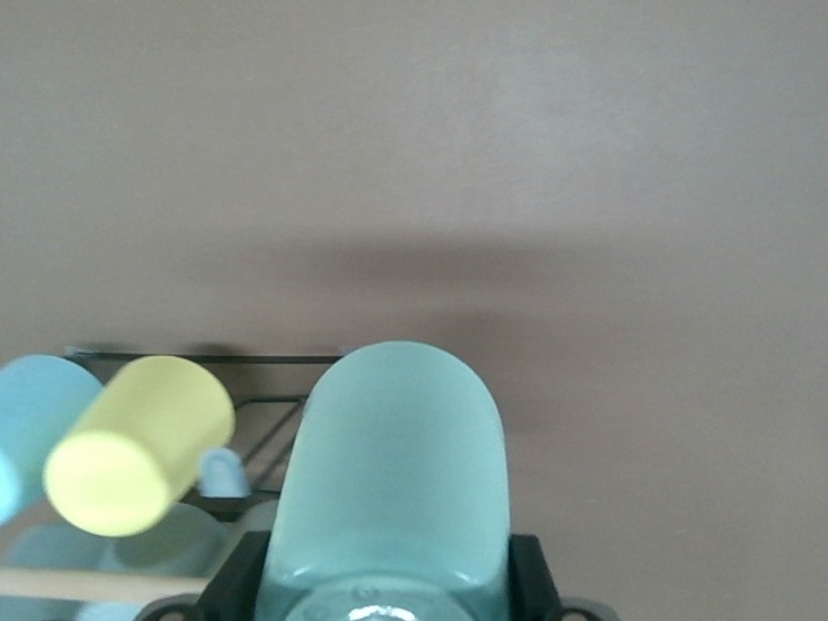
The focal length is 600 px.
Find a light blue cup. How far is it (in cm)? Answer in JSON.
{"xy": [384, 612], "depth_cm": 12.1}
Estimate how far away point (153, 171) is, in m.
0.40
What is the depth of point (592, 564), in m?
0.45
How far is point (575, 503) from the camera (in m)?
0.43
